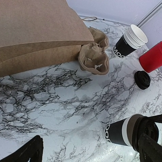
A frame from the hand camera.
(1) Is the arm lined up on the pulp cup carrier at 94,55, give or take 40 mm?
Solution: yes
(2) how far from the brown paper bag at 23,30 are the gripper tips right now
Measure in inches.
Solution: Something like 9 in.
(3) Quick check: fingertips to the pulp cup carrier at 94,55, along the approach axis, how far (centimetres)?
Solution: Approx. 32 cm.
